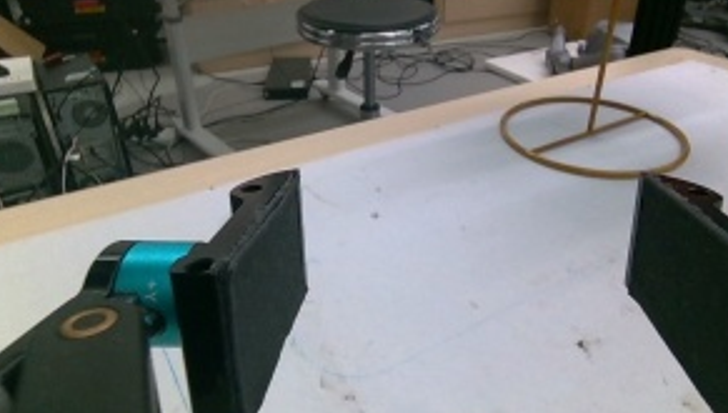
The camera depth at the surface at (674, 156) is 16.4 inches.
From the surface at (263, 111) to the surface at (293, 374) it is 78.0 inches.
Of the surface at (293, 374) and the surface at (544, 141), the one farther from the camera is the surface at (544, 141).
The depth of the surface at (263, 111) exceeds that of the surface at (694, 148) by 67.6 inches.
From where the picture was taken, the surface at (138, 86) is about 95.1 inches away.
